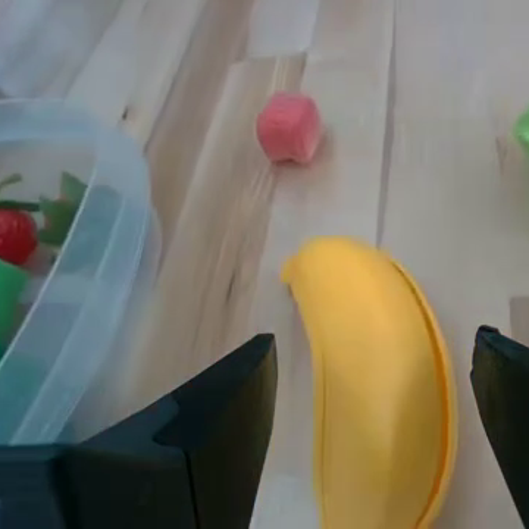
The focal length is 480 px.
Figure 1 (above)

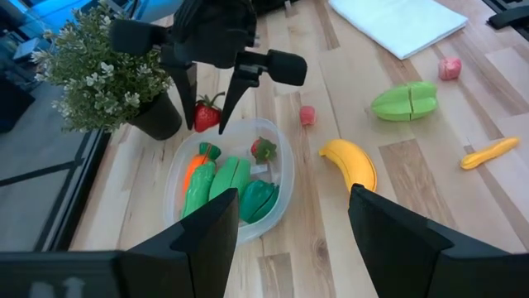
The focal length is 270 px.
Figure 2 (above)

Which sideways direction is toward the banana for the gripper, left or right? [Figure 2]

Right

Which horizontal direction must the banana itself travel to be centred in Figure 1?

Left

